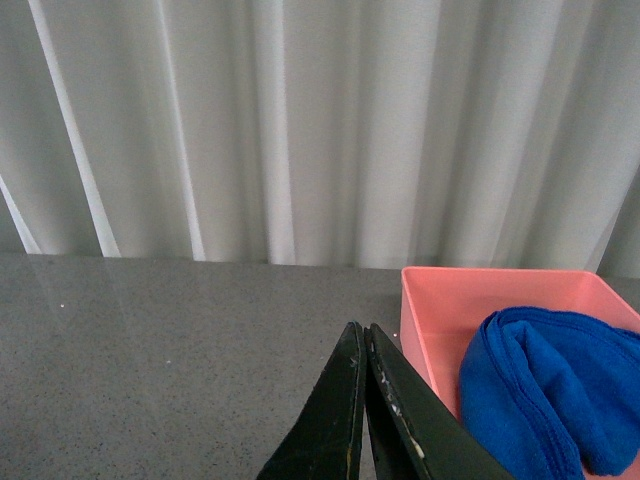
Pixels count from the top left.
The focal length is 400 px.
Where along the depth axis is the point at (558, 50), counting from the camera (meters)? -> 0.516 m
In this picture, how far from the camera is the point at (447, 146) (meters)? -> 0.627 m
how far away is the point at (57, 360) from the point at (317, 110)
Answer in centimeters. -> 48.4 cm
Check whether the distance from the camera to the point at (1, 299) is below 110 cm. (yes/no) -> Yes
